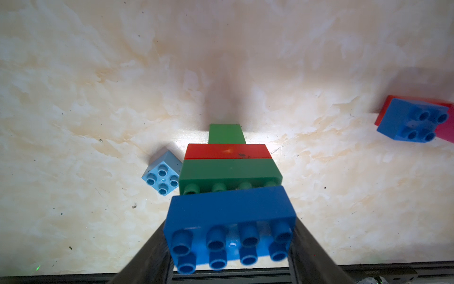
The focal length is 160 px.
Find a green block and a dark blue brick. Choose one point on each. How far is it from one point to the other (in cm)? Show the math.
Green block: at (216, 175), depth: about 9.8 cm
Dark blue brick: at (412, 118), depth: about 13.5 cm
Offset across the image: about 16.8 cm
Depth offset = 13.5 - 9.8 = 3.7 cm
Distance = sqrt(offset across the image^2 + depth offset^2) = sqrt(16.8^2 + 3.7^2) = 17.2 cm
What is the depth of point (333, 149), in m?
0.19
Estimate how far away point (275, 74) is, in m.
0.15
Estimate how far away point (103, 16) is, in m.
0.12
